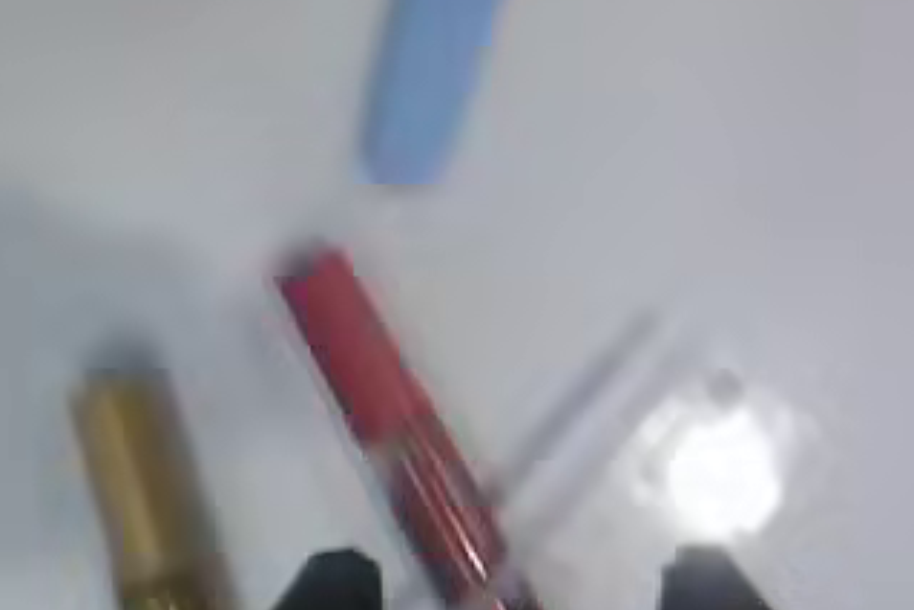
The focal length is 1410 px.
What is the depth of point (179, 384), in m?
0.23
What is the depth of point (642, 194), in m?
0.24
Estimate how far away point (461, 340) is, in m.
0.24
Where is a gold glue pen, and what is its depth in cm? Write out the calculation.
Pixel: (136, 453)
Edge pixels: (109, 552), (210, 526)
Apparent size = √((210 − 109)² + (552 − 526)²) = 104 px
Physical size ≈ 1.6 cm
Distance from the camera = focal length × physical size ÷ apparent size = 1410 × 1.6 ÷ 104 = 21.7 cm
